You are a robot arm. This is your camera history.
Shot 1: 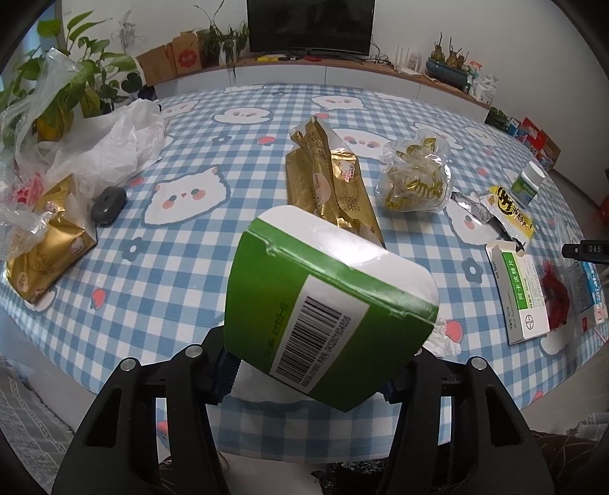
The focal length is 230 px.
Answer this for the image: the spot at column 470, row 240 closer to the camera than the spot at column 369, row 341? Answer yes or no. No.
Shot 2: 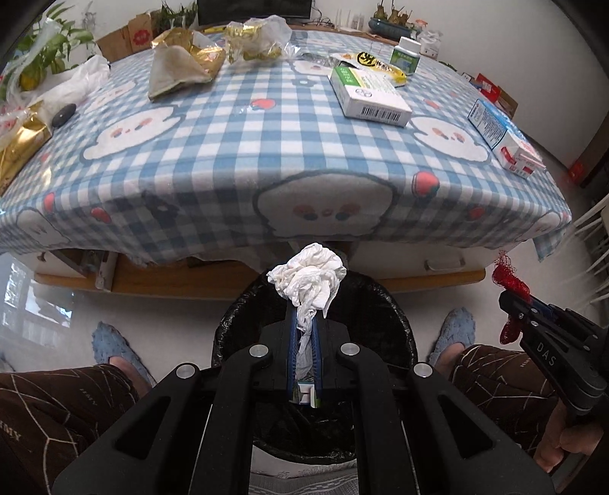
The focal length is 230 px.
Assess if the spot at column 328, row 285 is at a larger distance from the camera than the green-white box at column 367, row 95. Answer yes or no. No.
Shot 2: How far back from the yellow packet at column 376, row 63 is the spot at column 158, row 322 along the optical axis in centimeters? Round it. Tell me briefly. 25 cm.
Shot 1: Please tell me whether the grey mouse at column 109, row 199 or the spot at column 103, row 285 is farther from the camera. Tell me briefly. Farther: the grey mouse at column 109, row 199
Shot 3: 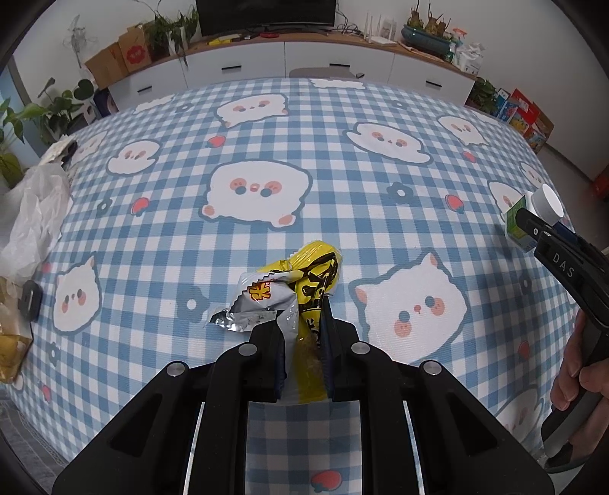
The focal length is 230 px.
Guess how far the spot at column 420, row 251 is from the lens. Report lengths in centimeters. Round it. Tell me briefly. Estimated at 19 cm.
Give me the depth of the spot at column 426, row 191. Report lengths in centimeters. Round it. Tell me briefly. It's roughly 22 cm from the lens.
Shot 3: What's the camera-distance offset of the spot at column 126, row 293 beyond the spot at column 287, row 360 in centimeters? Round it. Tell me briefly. 7 cm farther.
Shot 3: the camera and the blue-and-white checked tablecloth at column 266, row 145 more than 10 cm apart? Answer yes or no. Yes.
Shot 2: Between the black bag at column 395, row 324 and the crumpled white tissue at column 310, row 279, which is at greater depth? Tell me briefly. It would be the black bag.
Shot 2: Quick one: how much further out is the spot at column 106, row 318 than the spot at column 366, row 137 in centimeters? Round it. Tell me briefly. Looks like 31 cm.
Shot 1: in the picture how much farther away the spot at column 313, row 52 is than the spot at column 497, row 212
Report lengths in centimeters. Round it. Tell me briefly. About 85 cm.
